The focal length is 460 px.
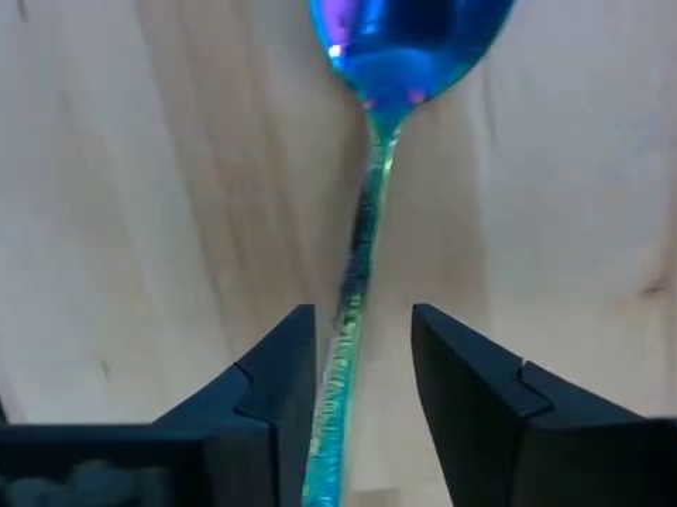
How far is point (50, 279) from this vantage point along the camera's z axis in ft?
0.400

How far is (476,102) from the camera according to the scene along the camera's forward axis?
0.105 m

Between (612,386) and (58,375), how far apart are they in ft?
0.497

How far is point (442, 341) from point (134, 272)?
8.0 centimetres

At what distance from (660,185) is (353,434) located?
0.099 m

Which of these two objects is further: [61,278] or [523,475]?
[61,278]

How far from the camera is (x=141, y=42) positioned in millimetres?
106

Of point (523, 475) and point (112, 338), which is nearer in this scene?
point (523, 475)

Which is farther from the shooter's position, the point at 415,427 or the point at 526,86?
the point at 415,427

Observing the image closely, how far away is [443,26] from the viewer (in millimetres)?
97

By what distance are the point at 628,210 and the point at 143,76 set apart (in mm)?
119

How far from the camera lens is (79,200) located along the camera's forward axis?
11.6cm

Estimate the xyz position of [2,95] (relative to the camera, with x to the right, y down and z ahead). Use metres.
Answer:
(-0.083, -0.039, 0.111)

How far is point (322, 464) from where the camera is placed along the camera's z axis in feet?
0.406

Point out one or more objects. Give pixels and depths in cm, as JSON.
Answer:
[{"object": "iridescent spoon", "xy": [374, 168], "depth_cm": 10.8}]

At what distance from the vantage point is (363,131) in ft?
0.355

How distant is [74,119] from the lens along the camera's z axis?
111 mm

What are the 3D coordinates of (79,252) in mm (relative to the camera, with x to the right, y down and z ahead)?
(-68, 0, 120)
